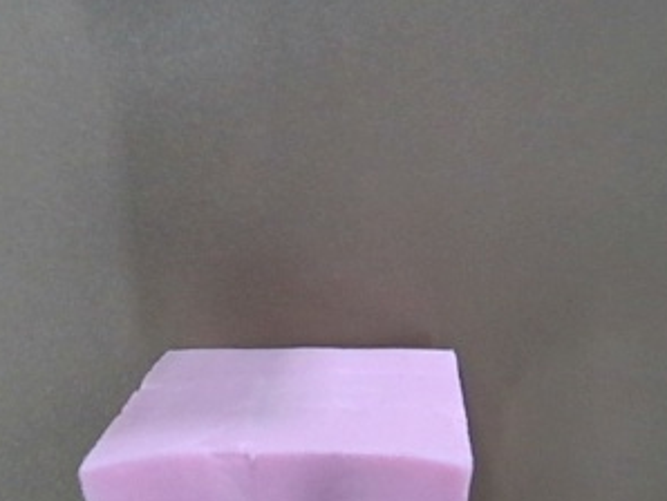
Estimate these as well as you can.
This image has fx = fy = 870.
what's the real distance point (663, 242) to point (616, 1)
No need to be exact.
52 mm.
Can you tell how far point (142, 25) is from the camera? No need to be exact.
178 mm.
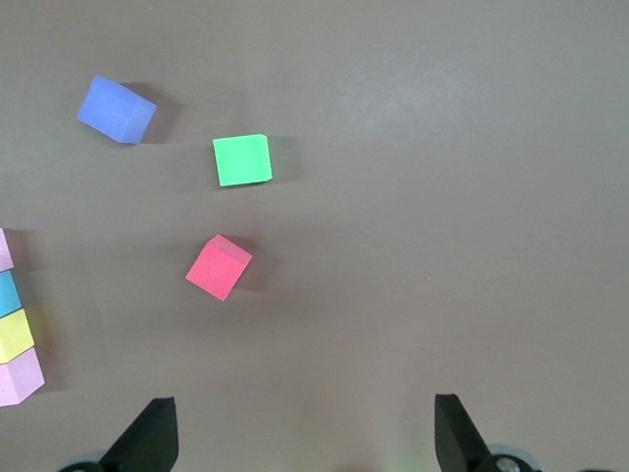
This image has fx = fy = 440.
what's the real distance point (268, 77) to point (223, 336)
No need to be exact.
384 mm.
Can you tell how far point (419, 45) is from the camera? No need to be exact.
589 mm.
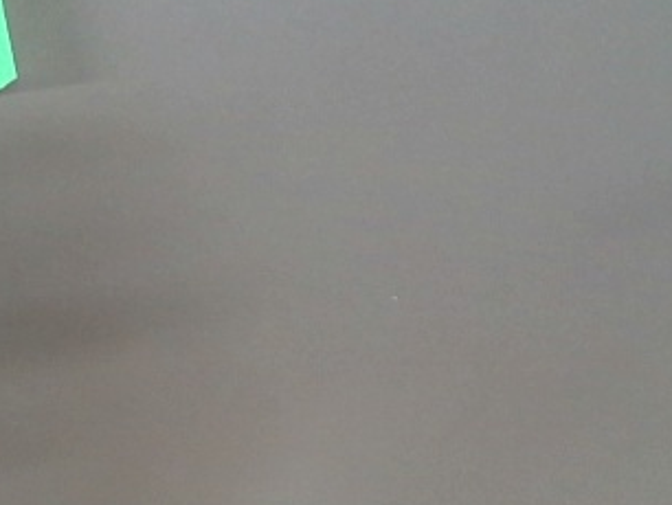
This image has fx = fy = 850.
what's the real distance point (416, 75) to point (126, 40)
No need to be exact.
174 mm.
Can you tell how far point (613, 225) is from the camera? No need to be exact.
585 mm.
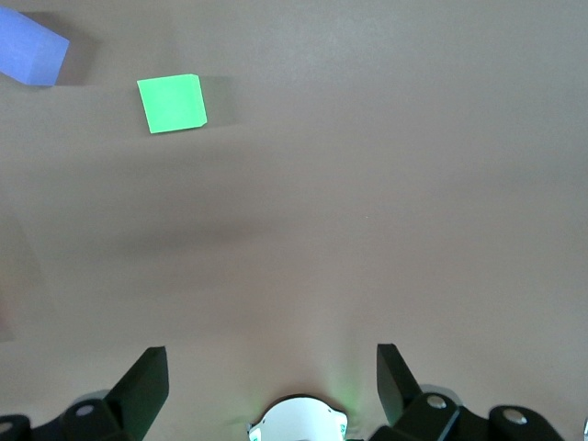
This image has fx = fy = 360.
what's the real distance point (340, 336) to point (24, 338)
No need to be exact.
516 mm.
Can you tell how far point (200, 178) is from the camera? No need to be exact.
504 mm.
